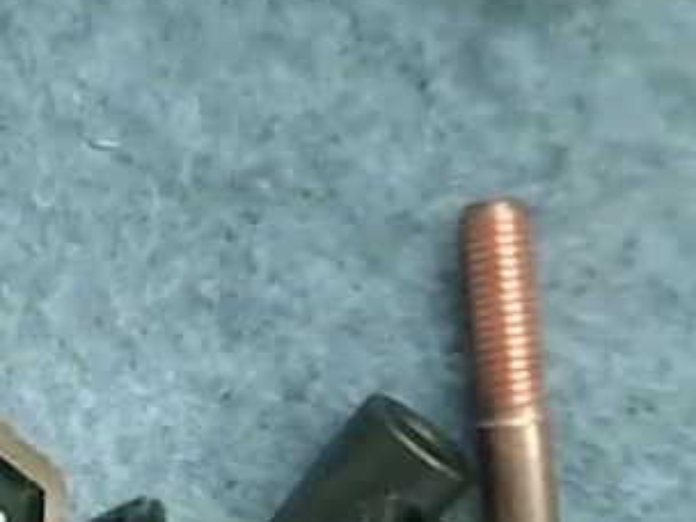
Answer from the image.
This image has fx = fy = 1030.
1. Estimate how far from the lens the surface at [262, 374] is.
Around 149 mm.
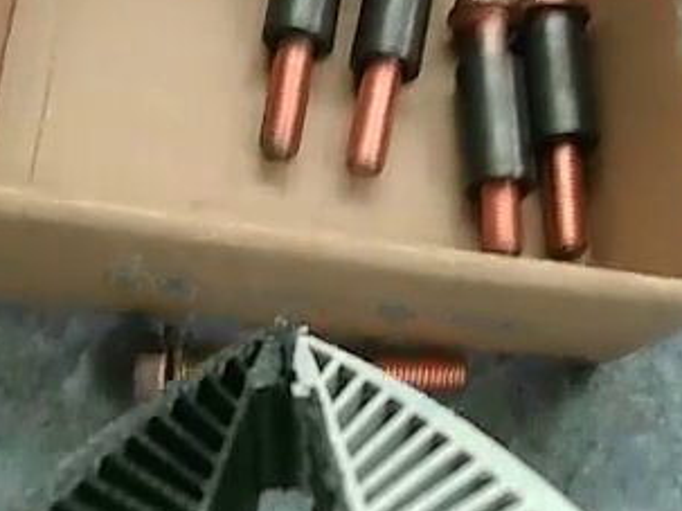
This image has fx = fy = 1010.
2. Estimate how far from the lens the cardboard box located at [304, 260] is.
Around 183 mm.
